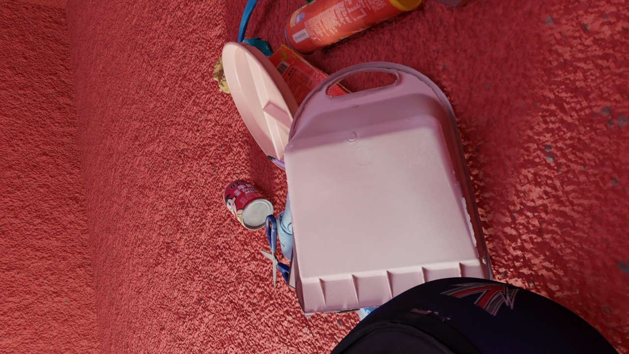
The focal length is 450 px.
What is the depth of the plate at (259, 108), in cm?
72.5
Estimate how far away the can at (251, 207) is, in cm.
85.8
